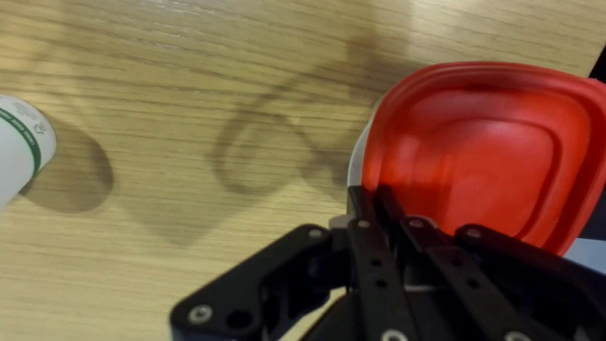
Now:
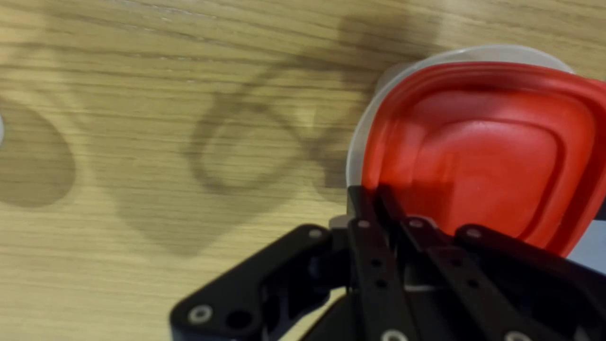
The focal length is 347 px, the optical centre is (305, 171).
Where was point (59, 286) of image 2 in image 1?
[86, 284]
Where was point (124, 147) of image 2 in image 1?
[156, 163]
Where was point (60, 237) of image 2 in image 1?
[92, 240]
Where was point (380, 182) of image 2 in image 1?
on the gripper
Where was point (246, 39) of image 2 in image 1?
[265, 78]
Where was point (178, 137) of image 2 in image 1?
[203, 156]
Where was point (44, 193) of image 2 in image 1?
[83, 201]
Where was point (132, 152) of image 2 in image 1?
[163, 168]
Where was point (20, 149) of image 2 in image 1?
[67, 163]
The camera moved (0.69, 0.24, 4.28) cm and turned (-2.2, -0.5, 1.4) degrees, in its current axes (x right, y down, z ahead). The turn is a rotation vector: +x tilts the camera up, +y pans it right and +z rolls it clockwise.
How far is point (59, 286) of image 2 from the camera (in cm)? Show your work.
Same point in image 1: (86, 284)
Lens distortion: small
Corrected for the turn = (86, 284) rotated by (2.2, 0.5, -1.4) degrees = (95, 274)
Disparity in x = 95 - 59 = 36 px
Pixels from centre = 95 - 305 = -210 px
Depth = (focal length × move right - pixels from centre × move ahead) / disparity = (347 × 0.69 - (-210) × 4.28) / 36 = (239.43 - (-898.8)) / 36 = 1138.23 / 36 = 31.6 cm
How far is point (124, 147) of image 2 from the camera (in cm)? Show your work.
Same point in image 1: (156, 163)
Lens distortion: small
Corrected for the turn = (156, 163) rotated by (2.2, 0.5, -1.4) degrees = (159, 153)
Disparity in x = 159 - 124 = 35 px
Pixels from centre = 159 - 305 = -146 px
Depth = (focal length × move right - pixels from centre × move ahead) / disparity = (347 × 0.69 - (-146) × 4.28) / 35 = (239.43 - (-624.88)) / 35 = 864.31 / 35 = 24.7 cm
